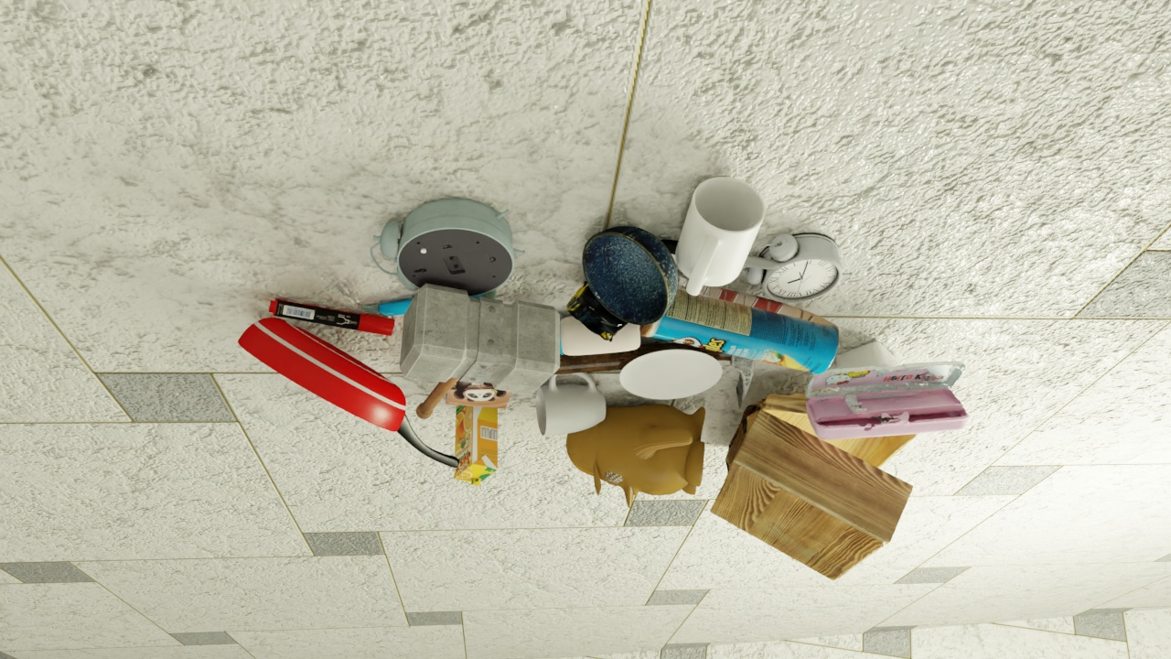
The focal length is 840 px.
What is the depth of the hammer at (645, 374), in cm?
115.0
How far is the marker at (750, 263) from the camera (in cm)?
92.6
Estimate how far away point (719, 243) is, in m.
0.824
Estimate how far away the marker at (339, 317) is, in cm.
101.3
